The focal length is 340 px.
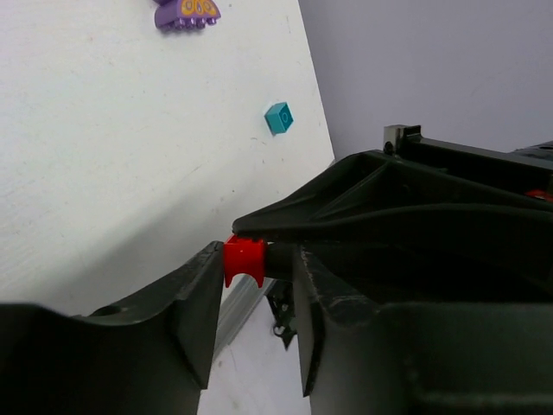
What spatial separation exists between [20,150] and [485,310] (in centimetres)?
28.0

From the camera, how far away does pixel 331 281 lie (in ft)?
0.318

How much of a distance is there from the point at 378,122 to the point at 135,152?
50.9 cm

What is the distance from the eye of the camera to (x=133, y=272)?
12.01 inches

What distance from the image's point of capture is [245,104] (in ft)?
1.440

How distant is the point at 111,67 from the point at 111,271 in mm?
173

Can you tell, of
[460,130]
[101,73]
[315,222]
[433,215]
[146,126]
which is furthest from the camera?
[460,130]

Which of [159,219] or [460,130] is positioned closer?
[159,219]

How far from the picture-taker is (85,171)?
0.267m

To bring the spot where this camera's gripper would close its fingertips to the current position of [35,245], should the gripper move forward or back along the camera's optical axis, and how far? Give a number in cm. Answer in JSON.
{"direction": "forward", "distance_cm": 9.0}

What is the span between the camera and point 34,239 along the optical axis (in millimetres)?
238

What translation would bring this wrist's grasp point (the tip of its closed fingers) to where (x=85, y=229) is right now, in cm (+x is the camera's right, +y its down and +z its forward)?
(-14.2, -0.2, 11.9)

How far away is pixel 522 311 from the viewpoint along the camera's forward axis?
0.111 feet

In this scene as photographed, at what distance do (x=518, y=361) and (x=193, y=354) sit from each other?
3.27 inches

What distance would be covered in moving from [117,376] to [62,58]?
0.900 ft

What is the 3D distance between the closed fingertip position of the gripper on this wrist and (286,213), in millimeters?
22

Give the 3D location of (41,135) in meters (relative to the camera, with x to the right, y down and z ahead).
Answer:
(-0.164, -0.054, 0.241)

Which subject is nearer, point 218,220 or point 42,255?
point 42,255

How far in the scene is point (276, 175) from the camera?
0.501m

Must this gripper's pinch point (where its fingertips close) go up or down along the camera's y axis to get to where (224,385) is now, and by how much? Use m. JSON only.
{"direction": "down", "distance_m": 0.193}

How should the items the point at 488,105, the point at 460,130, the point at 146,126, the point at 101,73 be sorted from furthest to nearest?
1. the point at 460,130
2. the point at 488,105
3. the point at 146,126
4. the point at 101,73

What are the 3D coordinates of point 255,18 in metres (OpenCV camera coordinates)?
(-0.020, -0.258, 0.453)

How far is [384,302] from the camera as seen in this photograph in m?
0.140

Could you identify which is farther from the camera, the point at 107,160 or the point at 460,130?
the point at 460,130

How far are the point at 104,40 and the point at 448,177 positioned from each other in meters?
0.284

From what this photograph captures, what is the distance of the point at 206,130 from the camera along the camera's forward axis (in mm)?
380

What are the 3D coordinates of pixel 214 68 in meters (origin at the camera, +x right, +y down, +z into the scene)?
(-0.064, -0.163, 0.389)
